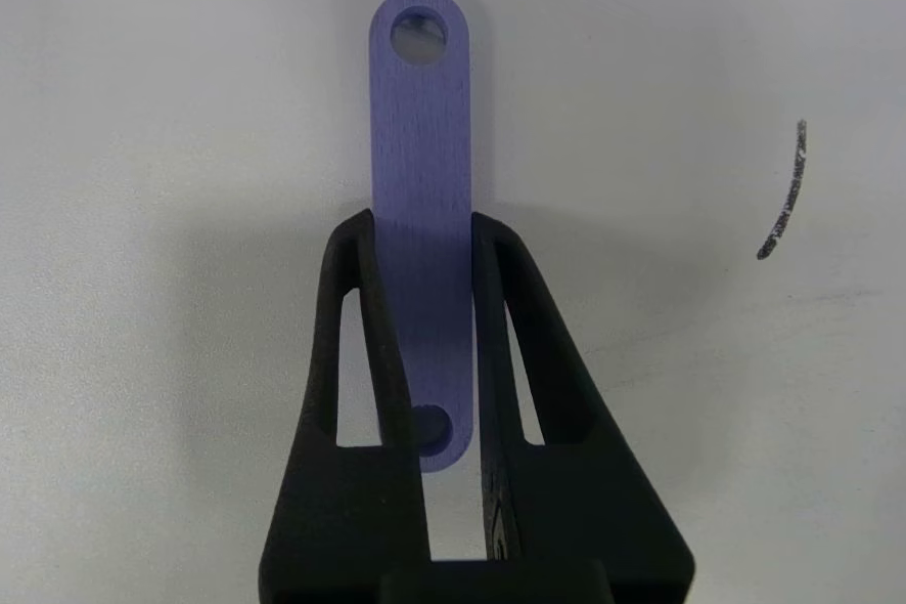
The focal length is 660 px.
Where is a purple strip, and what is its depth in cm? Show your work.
Location: (415, 91)
Edges: (375, 230), (470, 228)
Apparent size = √((470 − 375)² + (230 − 228)²) = 95 px
Actual size ≈ 1.6 cm
Distance from the camera = focal length × actual size ÷ apparent size = 660 × 1.6 ÷ 95 = 11.1 cm
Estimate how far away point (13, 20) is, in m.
0.12
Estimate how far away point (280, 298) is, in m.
0.13
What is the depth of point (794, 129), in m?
0.12
